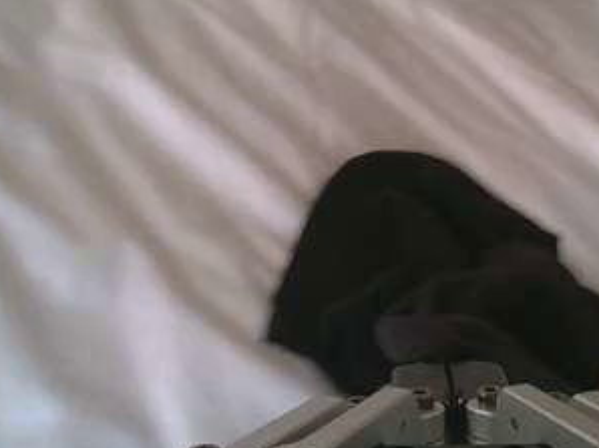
1. Do you think the spot at pixel (435, 35) or the spot at pixel (326, 95) is closer to the camera?
[a] the spot at pixel (326, 95)
[b] the spot at pixel (435, 35)
[a]
2. The spot at pixel (362, 246): less than 0.3 m from camera?
[a] No
[b] Yes
[a]
3. Would you say the spot at pixel (565, 155) sits under 1 m away from the camera?
[a] No
[b] Yes
[b]
4. Find the distance between the spot at pixel (595, 234) and the spot at pixel (435, 35).
[a] 0.076 m
[b] 0.164 m
[c] 0.352 m
[c]
5. Measure how far the spot at pixel (139, 262) and the spot at pixel (362, 246) are from each other.
[a] 0.079 m
[b] 0.135 m
[c] 0.046 m
[d] 0.027 m
[b]
6. How far is the spot at pixel (595, 234) from where the picture was taken?
[a] 0.314 m
[b] 0.657 m
[c] 0.150 m
[d] 1.374 m
[b]
